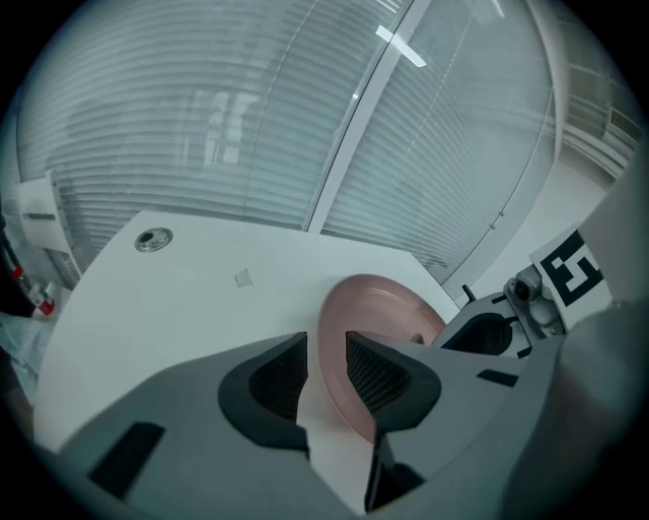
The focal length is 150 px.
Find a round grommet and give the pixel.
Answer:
(152, 240)

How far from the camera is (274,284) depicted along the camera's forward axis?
0.677 feet

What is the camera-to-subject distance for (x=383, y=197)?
0.374 metres

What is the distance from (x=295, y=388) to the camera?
0.289 feet

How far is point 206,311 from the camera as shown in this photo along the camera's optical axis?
5.50 inches

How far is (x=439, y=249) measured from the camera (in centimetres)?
62.3

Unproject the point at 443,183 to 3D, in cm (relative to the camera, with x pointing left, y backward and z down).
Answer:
(-37.2, -38.3, -24.0)

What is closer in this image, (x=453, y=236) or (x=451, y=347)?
(x=451, y=347)

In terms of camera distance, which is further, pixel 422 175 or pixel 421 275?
pixel 421 275

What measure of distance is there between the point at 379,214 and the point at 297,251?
265 mm

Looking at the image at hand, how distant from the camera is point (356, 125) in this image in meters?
0.231

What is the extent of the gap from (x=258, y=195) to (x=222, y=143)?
0.122 meters

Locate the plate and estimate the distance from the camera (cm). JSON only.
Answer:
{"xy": [380, 314], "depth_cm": 23.2}

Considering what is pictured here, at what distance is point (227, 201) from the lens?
27.9cm

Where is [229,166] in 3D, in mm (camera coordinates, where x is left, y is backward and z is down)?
(180, -234, -176)

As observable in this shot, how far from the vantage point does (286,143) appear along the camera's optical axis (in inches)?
9.45

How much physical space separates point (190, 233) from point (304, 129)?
10.72 inches

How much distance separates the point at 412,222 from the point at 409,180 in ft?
0.509
